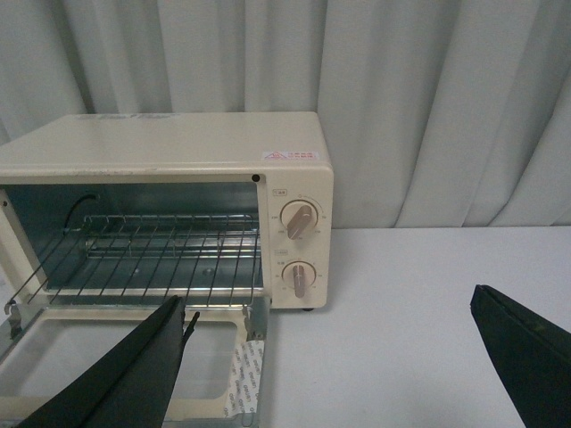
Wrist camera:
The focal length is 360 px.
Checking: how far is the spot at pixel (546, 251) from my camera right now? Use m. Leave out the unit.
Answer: 0.554
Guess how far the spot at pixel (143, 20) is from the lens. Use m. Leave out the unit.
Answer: 0.437
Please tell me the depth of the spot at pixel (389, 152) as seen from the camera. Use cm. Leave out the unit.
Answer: 52.7
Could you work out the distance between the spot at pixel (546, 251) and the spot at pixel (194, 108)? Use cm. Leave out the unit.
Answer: 57.7
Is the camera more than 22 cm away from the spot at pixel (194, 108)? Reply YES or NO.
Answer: YES
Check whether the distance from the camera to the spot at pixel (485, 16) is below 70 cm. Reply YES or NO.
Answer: YES
